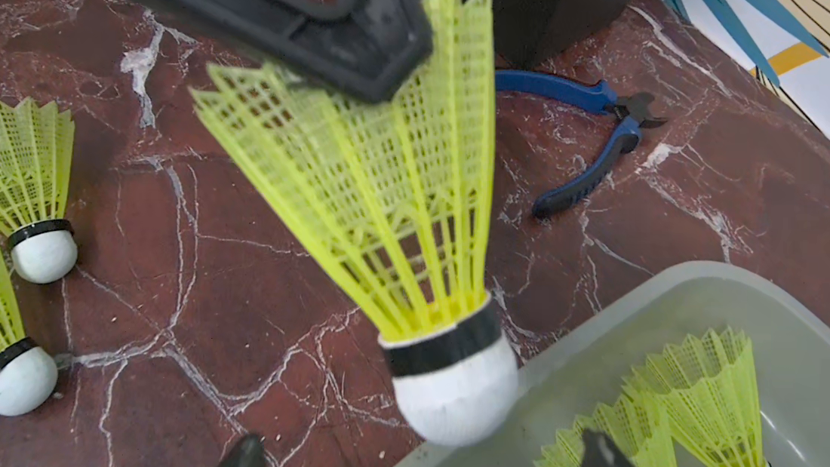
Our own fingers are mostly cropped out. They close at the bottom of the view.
Q1. I want to touch the neon yellow-green shuttlecock at pixel (398, 207). How should I move, in my own frame in cm? No need to be exact. Leave out the unit. Positive means right and up and forward.
A1. +0, +4, +2

